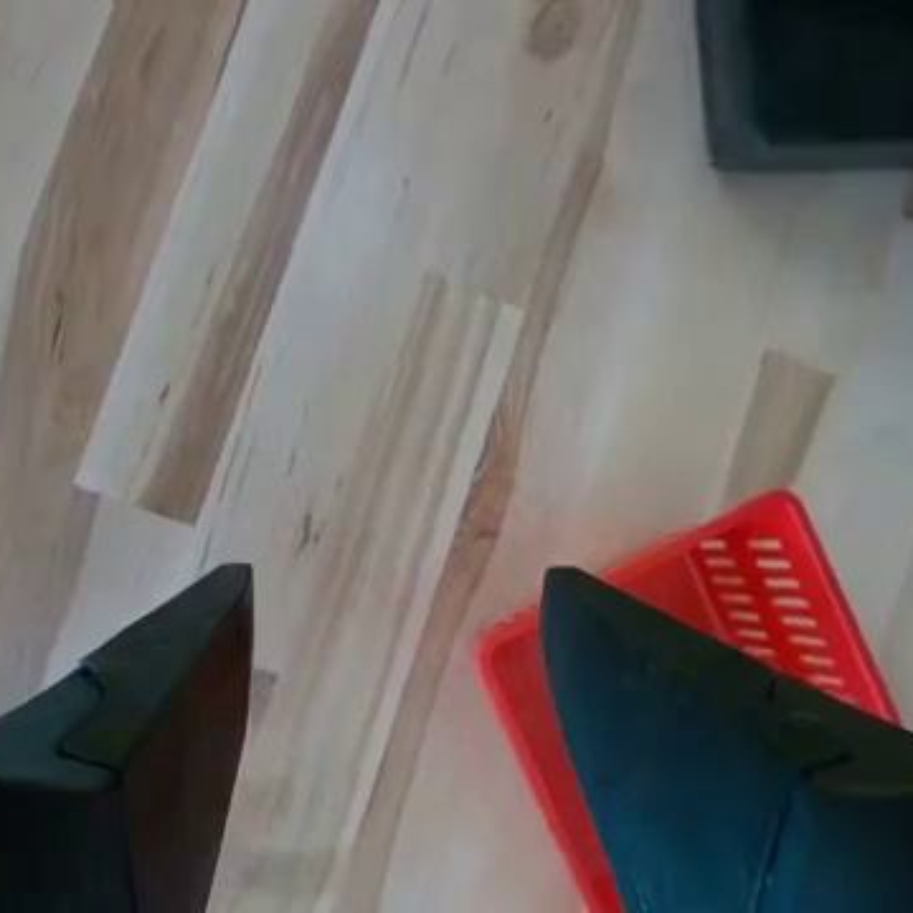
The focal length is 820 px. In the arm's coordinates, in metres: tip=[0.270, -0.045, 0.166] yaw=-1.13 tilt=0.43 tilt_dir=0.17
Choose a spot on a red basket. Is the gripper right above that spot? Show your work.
Red basket: at (741, 574)
Spot straight below the gripper: (305, 553)
Gap right in the image ≈ 0.148 m
Gap up in the image ≈ -0.007 m
Image right, in the arm's axes = (cos(yaw), sin(yaw)) = (cos(-1.13), sin(-1.13)) = (0.427, -0.904)
Image up, in the arm's axes = (-sin(yaw), cos(yaw)) = (0.904, 0.427)
Move = gap right × image right + gap up × image up = 0.148 × (0.427, -0.904) + (-0.007) × (0.904, 0.427) = (0.057, -0.137) m
New position = tip + move = (0.270, -0.045) + (0.057, -0.137) = (0.327, -0.182) m
Length of the move = √(0.057² + (-0.137)²) = 0.148 m
Lined up (within 0.02 m)? 0.148 ≥ 0.02, so no
